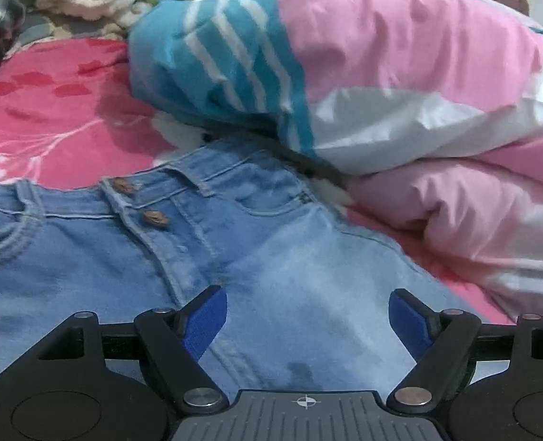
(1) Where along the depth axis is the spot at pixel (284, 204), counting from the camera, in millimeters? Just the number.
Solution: 306
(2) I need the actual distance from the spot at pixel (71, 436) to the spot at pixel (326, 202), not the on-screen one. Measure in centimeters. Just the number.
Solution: 30.5
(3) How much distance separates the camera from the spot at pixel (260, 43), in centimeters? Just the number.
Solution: 23.7
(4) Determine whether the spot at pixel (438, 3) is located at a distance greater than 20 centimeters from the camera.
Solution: yes
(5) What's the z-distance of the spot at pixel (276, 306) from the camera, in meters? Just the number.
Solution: 0.210
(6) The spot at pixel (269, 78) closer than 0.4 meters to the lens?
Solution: yes
